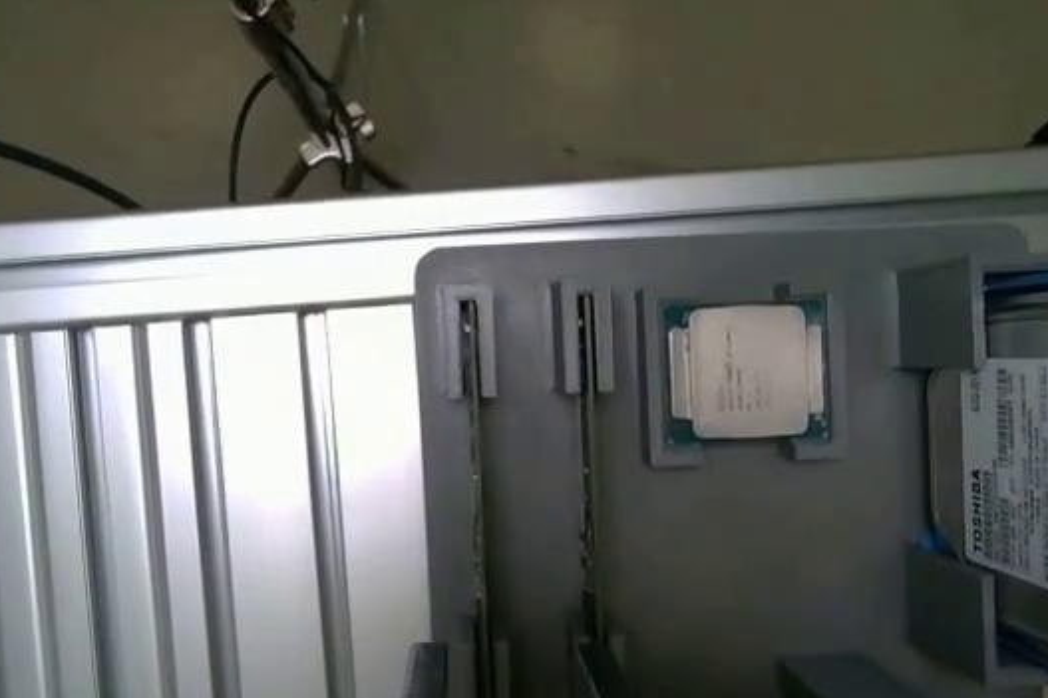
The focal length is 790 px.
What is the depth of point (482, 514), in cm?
25.8
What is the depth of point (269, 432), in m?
0.27
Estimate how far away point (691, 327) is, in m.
0.25
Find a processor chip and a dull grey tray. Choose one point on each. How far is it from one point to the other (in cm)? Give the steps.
Processor chip: pixel (744, 362), depth: about 24.8 cm
Dull grey tray: pixel (750, 553), depth: about 26.3 cm
Gap in the image plane: about 6.5 cm
Depth gap = 26.3 - 24.8 = 1.5 cm
Total distance = sqrt(gap in the image plane^2 + depth gap^2) = sqrt(6.5^2 + 1.5^2) = 6.7 cm
